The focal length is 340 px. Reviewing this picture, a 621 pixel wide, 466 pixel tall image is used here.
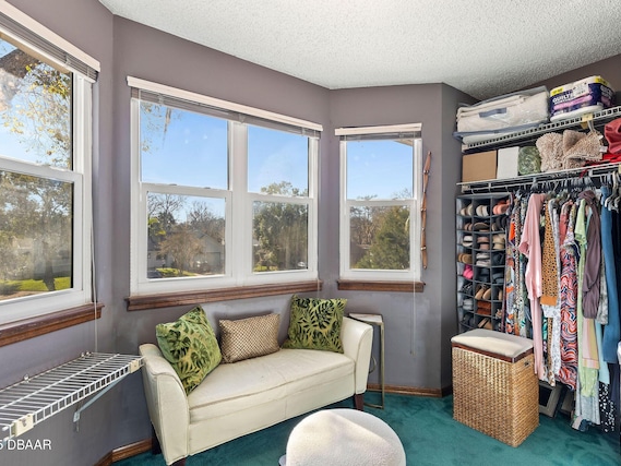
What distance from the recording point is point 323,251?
9.59 feet

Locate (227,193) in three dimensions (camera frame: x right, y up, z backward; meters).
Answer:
(-0.61, 0.29, -2.47)

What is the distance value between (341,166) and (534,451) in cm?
236

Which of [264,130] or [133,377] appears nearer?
[133,377]

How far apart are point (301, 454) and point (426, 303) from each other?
172cm

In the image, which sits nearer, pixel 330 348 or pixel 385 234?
pixel 330 348

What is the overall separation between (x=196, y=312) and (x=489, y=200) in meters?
2.43

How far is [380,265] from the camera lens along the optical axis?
9.52 feet

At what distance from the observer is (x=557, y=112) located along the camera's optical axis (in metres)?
2.28

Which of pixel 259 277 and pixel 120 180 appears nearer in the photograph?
pixel 120 180

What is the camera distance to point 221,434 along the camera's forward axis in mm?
1812

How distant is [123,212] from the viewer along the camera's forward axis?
80.0 inches

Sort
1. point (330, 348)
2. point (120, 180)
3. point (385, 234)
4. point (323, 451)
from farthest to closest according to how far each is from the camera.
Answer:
point (385, 234) > point (330, 348) > point (120, 180) > point (323, 451)

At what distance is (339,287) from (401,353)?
74 centimetres

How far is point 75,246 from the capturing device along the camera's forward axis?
182 cm

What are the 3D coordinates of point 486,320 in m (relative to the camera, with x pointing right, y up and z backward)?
(1.42, -0.71, -2.71)

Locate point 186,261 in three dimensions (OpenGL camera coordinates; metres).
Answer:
(-0.86, -0.19, -2.31)

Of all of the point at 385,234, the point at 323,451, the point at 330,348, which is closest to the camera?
the point at 323,451

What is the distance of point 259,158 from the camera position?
2.64 metres

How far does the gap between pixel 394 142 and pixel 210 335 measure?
2102 mm

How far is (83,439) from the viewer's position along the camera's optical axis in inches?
68.7

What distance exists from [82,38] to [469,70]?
2.53 metres

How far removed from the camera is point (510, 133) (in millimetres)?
2551
